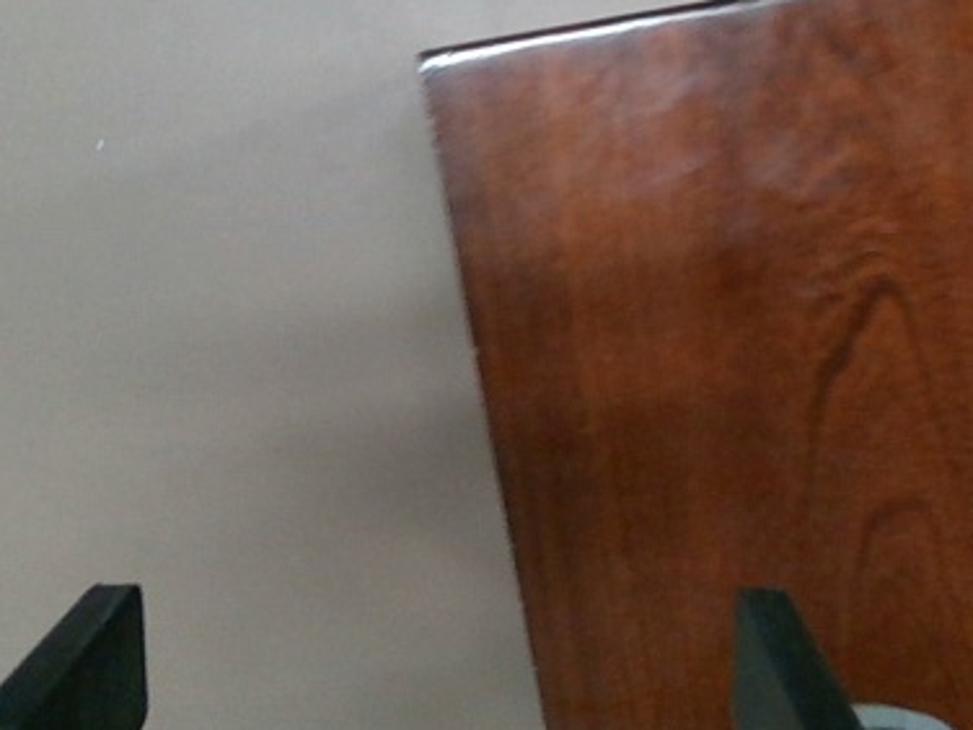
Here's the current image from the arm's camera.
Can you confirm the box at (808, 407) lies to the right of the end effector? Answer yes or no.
Yes.
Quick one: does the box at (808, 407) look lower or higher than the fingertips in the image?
Higher.
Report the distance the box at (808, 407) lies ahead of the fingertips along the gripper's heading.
220 millimeters.
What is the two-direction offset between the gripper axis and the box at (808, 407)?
Right by 127 millimeters / down by 24 millimeters.
